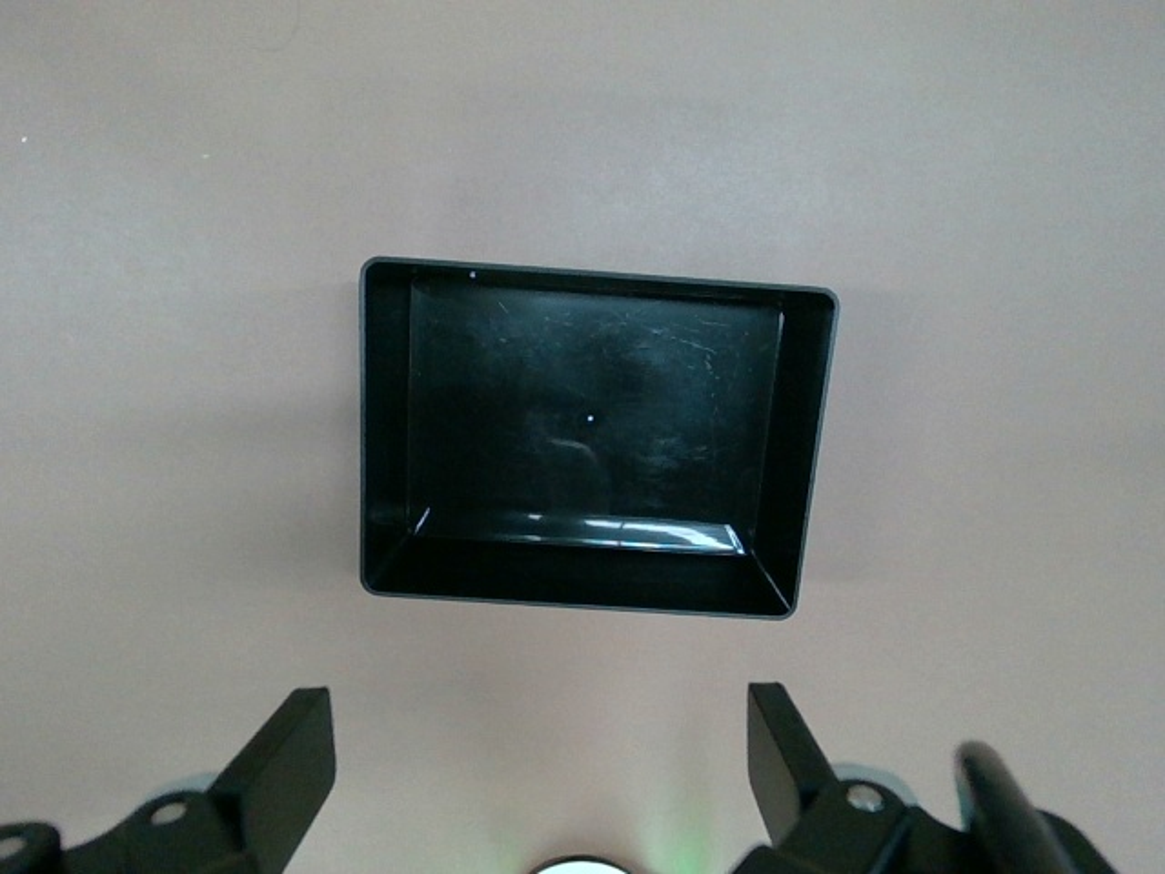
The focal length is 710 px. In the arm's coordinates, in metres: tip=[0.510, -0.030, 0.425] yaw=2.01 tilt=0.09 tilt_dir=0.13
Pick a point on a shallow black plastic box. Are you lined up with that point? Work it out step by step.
Shallow black plastic box: pixel (585, 437)
Going straight down, the gripper lands at: (583, 406)
Error right in the picture ≈ 0.001 m
Error up in the picture ≈ -0.026 m
Picture right, in the arm's axes = (cos(yaw), sin(yaw)) = (cos(2.01), sin(2.01)) = (-0.425, 0.905)
Picture up, in the arm's axes = (-sin(yaw), cos(yaw)) = (-0.905, -0.425)
Move = error right × picture right + error up × picture up = 0.001 × (-0.425, 0.905) + (-0.026) × (-0.905, -0.425) = (0.023, 0.012) m
Target = tip + move = (0.510, -0.030) + (0.023, 0.012) = (0.533, -0.018) m
Distance to move = √(0.023² + 0.012²) = 0.026 m
Lined up (within 0.02 m)? 0.026 ≥ 0.02, so no
